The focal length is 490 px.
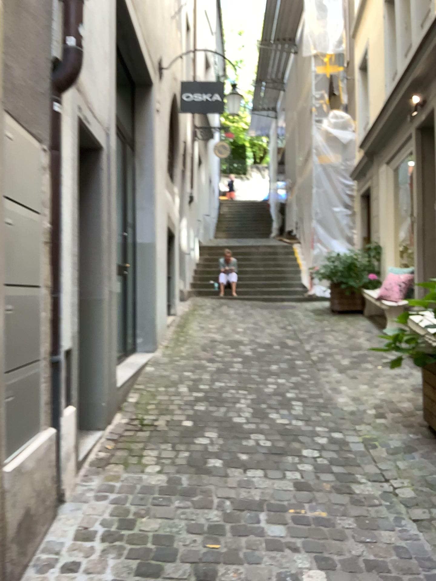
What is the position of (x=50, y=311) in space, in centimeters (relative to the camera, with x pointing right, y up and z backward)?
(-78, -10, -226)

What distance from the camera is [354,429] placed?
3436 mm

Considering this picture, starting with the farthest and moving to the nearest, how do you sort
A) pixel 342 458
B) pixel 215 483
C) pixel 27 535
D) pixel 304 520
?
pixel 342 458 > pixel 215 483 > pixel 304 520 > pixel 27 535

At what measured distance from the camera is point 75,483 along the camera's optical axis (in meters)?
2.53

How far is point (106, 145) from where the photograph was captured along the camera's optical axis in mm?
3465

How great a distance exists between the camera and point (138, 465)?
9.20 feet

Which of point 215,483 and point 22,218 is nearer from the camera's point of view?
point 22,218

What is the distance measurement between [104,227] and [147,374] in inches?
65.9

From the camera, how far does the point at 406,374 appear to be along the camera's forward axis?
4.57 metres

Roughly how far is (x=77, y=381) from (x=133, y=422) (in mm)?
515

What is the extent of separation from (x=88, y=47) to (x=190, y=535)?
3.01 metres

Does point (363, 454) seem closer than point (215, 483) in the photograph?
No

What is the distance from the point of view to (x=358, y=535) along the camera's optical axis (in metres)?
2.20

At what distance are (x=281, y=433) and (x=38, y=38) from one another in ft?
8.83

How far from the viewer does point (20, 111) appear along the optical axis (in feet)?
6.33

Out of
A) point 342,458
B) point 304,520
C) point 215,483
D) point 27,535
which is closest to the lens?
point 27,535

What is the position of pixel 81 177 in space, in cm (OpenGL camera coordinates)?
(-94, 77, -337)

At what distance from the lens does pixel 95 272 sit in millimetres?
3430

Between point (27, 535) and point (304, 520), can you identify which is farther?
point (304, 520)

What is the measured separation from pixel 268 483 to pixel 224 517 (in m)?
0.41

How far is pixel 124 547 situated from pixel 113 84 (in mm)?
3049

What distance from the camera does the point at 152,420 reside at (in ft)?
11.5

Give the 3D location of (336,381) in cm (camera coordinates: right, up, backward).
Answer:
(109, -86, -455)
